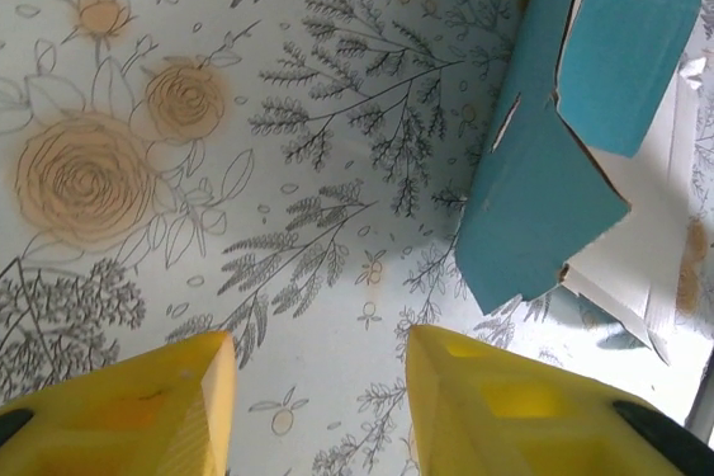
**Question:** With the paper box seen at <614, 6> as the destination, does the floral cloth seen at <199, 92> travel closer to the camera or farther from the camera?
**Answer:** closer

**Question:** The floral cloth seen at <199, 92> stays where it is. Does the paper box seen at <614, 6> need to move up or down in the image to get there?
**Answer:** down

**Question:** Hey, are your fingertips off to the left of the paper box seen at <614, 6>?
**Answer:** yes

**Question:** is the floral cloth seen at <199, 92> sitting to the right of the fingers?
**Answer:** no

